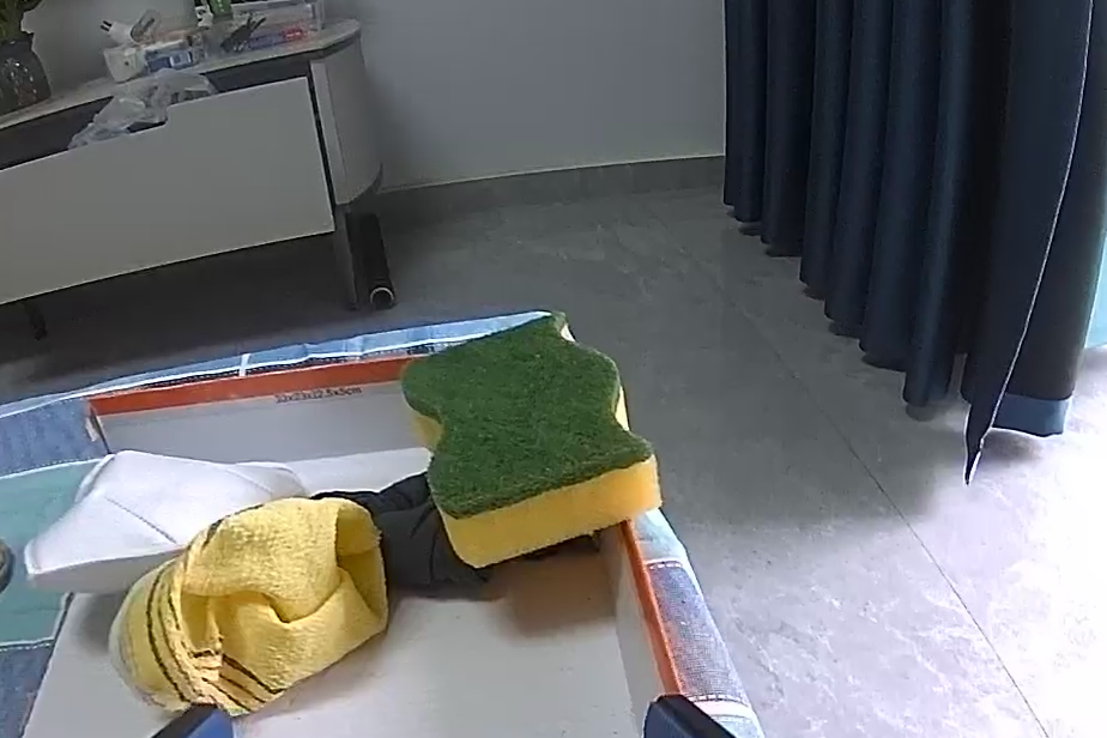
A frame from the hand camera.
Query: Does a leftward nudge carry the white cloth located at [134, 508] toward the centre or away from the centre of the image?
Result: Away from the centre.
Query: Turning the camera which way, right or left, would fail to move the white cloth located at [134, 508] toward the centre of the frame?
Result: Right.
